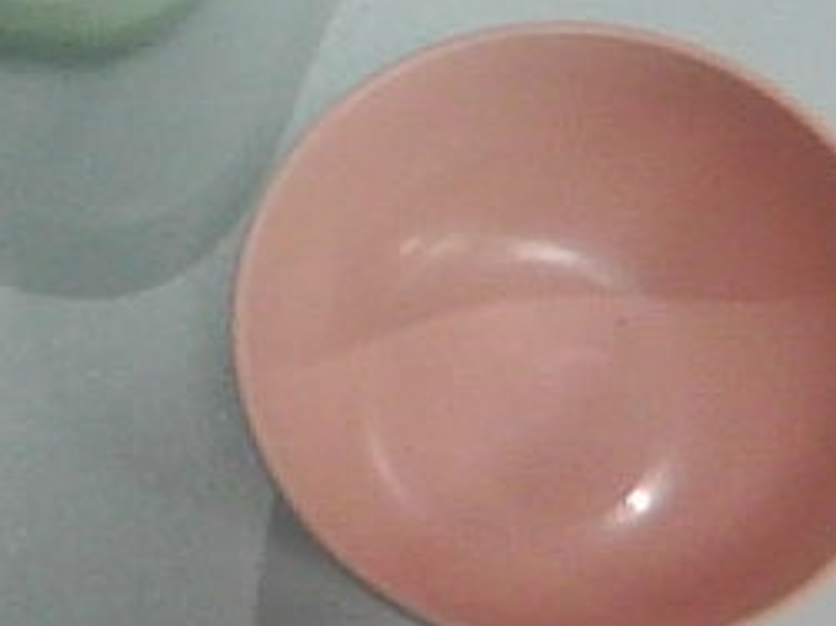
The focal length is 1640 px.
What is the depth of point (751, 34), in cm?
40.6
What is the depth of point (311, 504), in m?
0.335
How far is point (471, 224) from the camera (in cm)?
36.0
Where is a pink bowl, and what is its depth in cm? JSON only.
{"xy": [577, 314], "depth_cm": 36.6}
